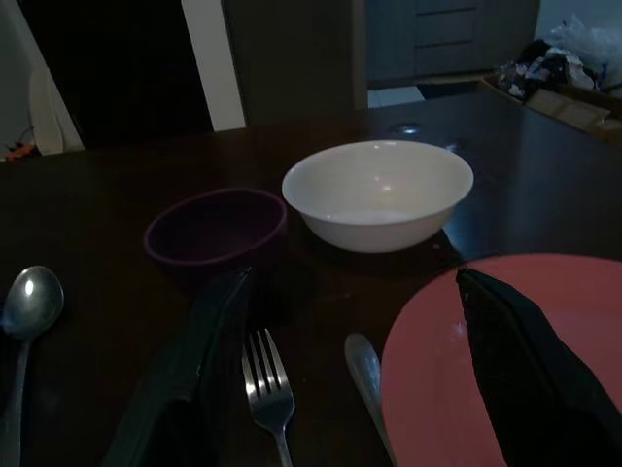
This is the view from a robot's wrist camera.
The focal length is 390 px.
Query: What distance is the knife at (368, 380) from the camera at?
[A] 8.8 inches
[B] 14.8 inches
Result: [A]
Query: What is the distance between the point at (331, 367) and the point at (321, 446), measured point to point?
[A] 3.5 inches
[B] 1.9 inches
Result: [B]
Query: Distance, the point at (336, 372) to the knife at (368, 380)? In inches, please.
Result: 0.8 inches
